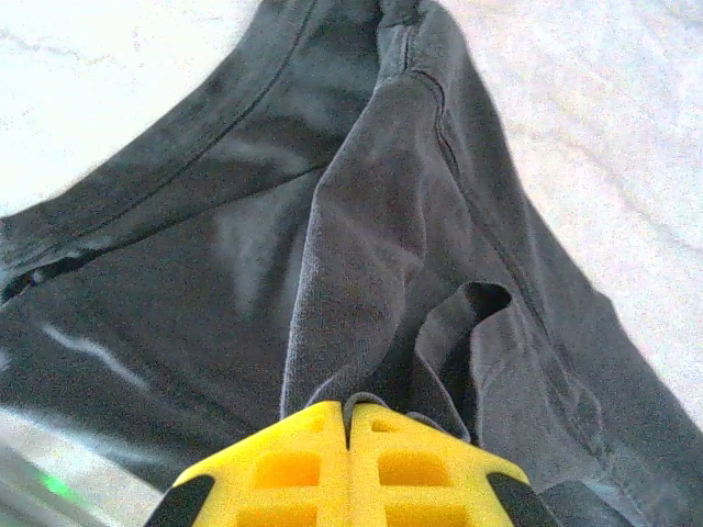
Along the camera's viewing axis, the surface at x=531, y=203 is 262 millimeters out.
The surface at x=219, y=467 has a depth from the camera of 65 millimeters.
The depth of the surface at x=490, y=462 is 66 millimeters.
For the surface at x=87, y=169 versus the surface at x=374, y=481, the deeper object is the surface at x=87, y=169.
